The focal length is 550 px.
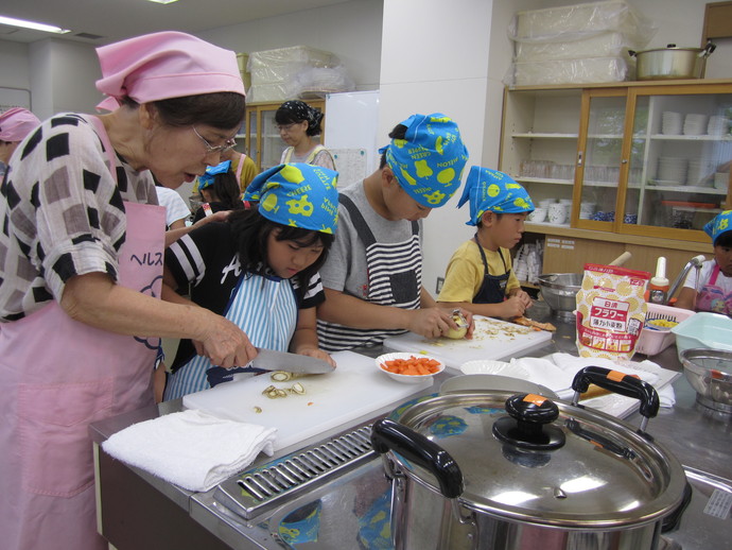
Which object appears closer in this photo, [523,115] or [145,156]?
[145,156]

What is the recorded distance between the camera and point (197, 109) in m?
1.03

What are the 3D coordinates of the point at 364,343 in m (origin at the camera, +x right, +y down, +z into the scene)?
(0.00, 0.20, 1.63)

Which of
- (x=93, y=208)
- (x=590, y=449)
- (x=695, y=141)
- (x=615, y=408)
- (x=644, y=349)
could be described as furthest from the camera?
(x=695, y=141)

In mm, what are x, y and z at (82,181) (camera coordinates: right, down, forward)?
(-498, -165, 958)

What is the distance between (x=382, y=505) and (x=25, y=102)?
10.1m

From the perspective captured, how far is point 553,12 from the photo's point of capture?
151 inches

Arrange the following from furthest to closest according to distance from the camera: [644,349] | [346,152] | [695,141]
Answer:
[346,152]
[695,141]
[644,349]

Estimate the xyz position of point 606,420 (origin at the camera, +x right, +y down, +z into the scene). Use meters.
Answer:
(0.32, 0.20, 0.73)

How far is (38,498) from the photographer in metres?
1.07

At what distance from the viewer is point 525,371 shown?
131 centimetres

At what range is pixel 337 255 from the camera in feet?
5.18

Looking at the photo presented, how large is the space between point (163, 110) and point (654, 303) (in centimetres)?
180

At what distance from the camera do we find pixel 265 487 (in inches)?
31.9

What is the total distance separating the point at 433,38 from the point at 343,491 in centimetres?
395

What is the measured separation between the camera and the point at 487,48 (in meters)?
3.86

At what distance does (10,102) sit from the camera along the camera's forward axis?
8617 millimetres

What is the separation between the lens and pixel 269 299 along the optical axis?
4.62ft

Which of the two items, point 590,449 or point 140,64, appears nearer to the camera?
point 590,449

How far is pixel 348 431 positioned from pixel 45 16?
25.4ft

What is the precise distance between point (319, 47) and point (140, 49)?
5527mm

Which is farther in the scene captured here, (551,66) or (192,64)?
(551,66)

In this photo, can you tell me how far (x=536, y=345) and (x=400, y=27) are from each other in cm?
340
